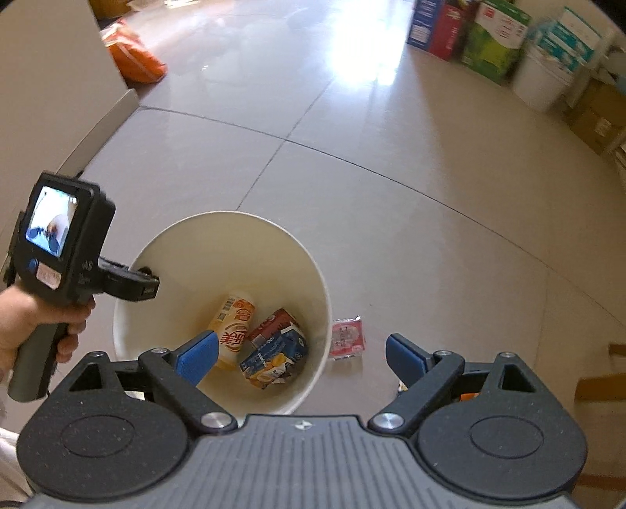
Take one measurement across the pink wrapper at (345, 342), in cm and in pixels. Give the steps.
Real size ≈ 7.0 cm
Opposite edges: (342, 320), (348, 358)
Size in pixels = √((348 - 342)² + (358 - 320)²) = 38 px
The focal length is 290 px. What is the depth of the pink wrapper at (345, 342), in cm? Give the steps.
Distance = focal length · real size / size in pixels = 290 · 7.0 / 38 = 53.4 cm
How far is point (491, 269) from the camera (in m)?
0.566
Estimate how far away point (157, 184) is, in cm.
63.5
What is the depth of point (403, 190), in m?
0.633
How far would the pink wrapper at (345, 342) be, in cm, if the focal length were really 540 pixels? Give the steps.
Distance = focal length · real size / size in pixels = 540 · 7.0 / 38 = 99.5 cm
